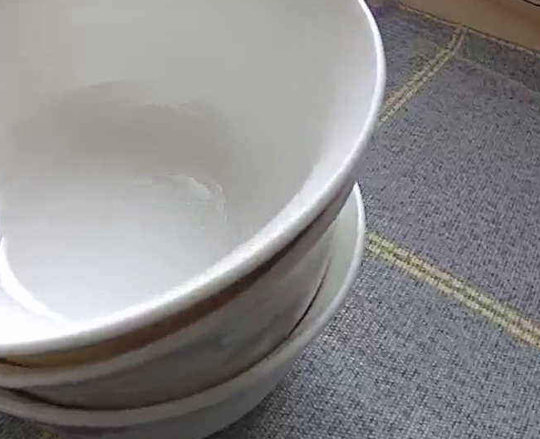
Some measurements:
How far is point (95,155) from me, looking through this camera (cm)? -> 14.9 cm
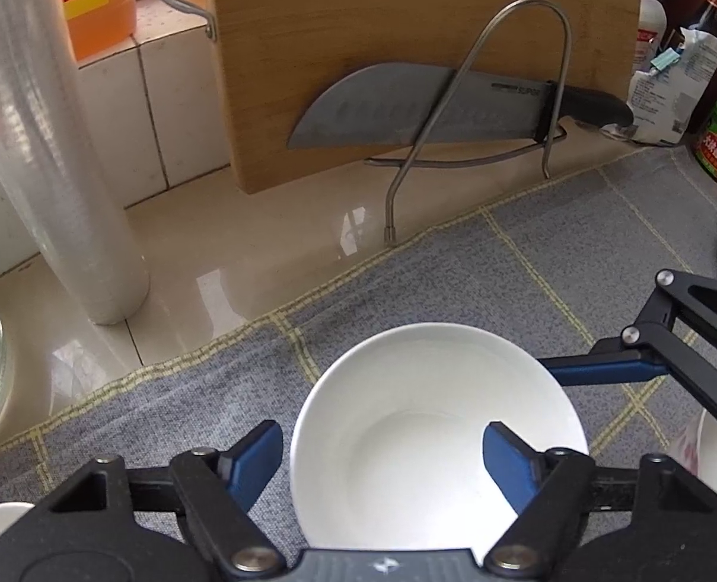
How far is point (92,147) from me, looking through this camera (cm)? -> 15.4 cm
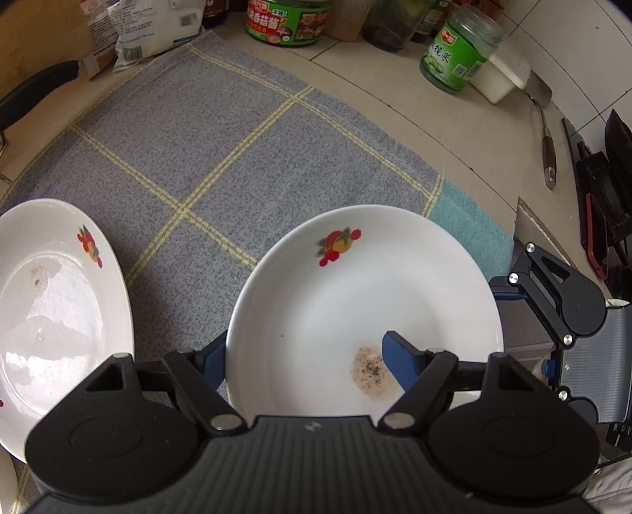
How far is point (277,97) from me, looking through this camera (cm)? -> 23.7 cm
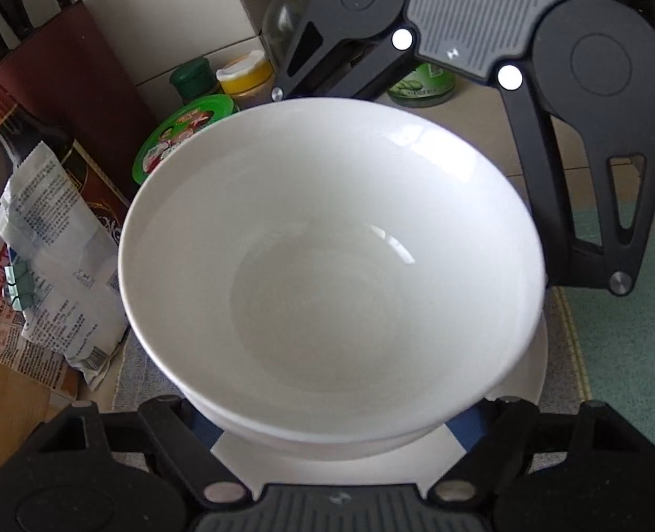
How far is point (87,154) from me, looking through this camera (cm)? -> 27.0 cm
